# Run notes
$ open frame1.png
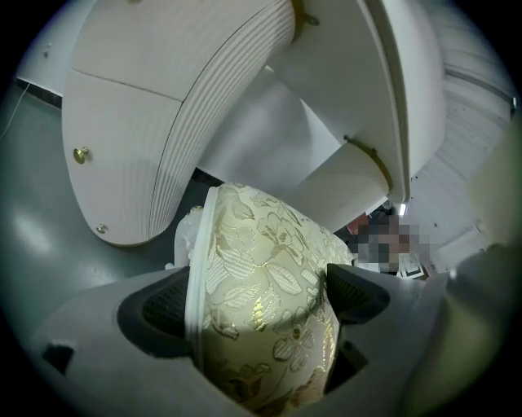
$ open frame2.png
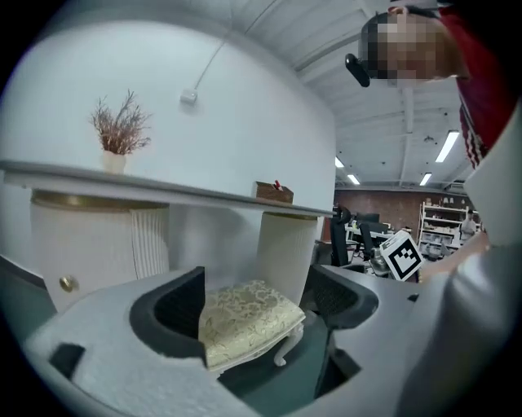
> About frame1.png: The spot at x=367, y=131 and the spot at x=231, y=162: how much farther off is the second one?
around 42.1cm
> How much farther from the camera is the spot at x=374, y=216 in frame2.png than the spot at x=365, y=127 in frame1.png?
230.2cm
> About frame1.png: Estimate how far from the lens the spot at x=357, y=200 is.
around 37.7cm
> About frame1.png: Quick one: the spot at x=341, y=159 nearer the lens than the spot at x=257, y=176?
yes
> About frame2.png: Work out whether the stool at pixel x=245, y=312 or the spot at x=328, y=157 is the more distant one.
the spot at x=328, y=157
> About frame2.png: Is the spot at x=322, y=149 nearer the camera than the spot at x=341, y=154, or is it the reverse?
the spot at x=322, y=149
